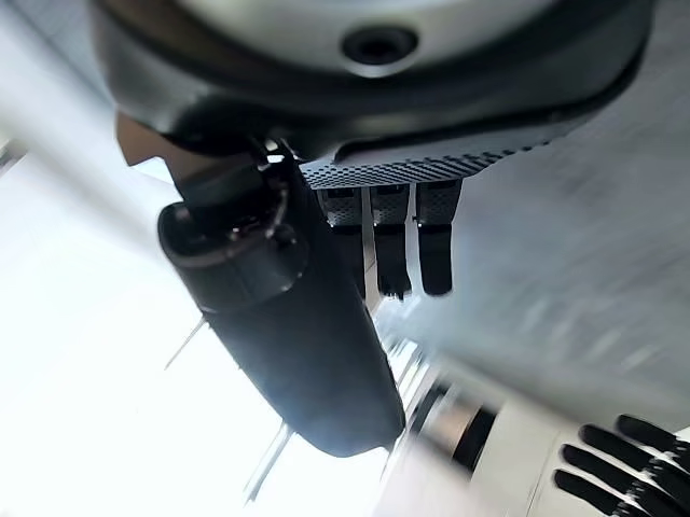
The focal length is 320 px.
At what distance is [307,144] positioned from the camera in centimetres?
6.4

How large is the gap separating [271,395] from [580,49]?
0.09 meters

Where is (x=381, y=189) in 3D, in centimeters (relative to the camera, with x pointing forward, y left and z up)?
(15.5, -1.8, 3.9)

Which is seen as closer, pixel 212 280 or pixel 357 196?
pixel 212 280

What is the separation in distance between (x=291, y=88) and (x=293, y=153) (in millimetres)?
16

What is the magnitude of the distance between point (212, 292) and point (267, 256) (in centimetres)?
1.3

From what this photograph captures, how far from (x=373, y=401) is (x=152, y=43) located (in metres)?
0.09

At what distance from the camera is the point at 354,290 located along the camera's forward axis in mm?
82

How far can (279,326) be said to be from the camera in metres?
0.07

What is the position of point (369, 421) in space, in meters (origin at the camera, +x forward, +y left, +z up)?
(0.092, -0.007, -0.043)

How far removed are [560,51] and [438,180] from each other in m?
0.08

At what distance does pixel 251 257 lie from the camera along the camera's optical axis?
0.06 metres

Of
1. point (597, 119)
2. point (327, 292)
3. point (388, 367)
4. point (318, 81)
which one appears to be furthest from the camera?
point (597, 119)

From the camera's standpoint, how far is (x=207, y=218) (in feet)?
0.21

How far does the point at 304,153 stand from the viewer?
6.7 centimetres

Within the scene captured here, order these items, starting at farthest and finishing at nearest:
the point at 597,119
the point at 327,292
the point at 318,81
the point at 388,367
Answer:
the point at 597,119 → the point at 388,367 → the point at 327,292 → the point at 318,81

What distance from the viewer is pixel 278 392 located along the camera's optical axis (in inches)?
3.15

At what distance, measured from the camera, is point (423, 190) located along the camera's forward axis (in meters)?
0.16

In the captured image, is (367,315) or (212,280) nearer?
(212,280)

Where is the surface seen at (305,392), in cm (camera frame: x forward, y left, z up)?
(8.1, 1.0, -3.0)

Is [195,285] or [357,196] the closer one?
[195,285]

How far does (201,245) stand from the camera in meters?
0.06
